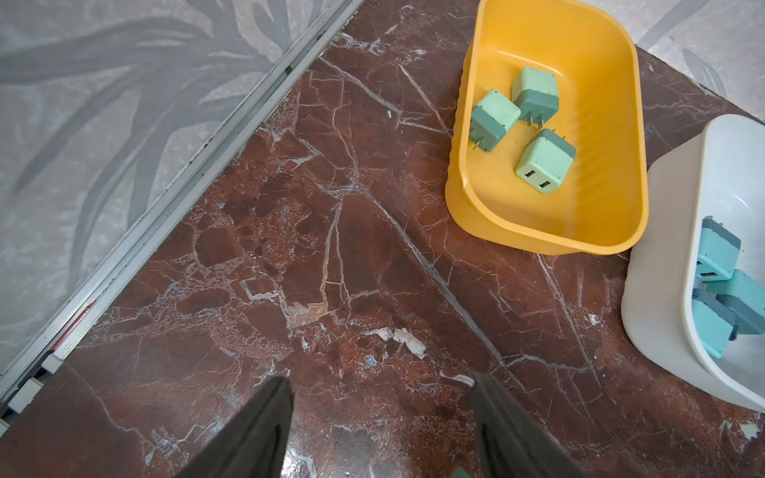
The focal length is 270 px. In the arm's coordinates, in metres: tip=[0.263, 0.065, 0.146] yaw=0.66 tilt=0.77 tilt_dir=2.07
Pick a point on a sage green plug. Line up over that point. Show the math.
Sage green plug: pixel (546, 163)
Spot straight below the gripper: (357, 350)
Error right in the image ~ 0.177 m
Error up in the image ~ 0.158 m
Image right, in the arm's axes = (cos(yaw), sin(yaw)) = (cos(0.66), sin(0.66)) = (0.790, 0.613)
Image up, in the arm's axes = (-sin(yaw), cos(yaw)) = (-0.613, 0.790)
Move = error right * image right + error up * image up = 0.177 * (0.790, 0.613) + 0.158 * (-0.613, 0.790) = (0.043, 0.233) m
Target = tip + move = (0.263, 0.065) + (0.043, 0.233) = (0.306, 0.298) m
Distance to move = sqrt(0.043**2 + 0.233**2) = 0.237 m
Lined up before the move (within 0.02 m)? 0.237 >= 0.02, so no
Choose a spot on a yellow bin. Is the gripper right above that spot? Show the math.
Yellow bin: pixel (561, 37)
Spot straight below the gripper: (357, 350)
Error right in the image ~ 0.215 m
Error up in the image ~ 0.299 m
Image right, in the arm's axes = (cos(yaw), sin(yaw)) = (cos(0.66), sin(0.66)) = (0.790, 0.613)
Image up, in the arm's axes = (-sin(yaw), cos(yaw)) = (-0.613, 0.790)
Move = error right * image right + error up * image up = 0.215 * (0.790, 0.613) + 0.299 * (-0.613, 0.790) = (-0.013, 0.368) m
Target = tip + move = (0.263, 0.065) + (-0.013, 0.368) = (0.250, 0.433) m
Distance to move = sqrt((-0.013)**2 + 0.368**2) = 0.368 m
Lined up (within 0.02 m)? 0.368 >= 0.02, so no
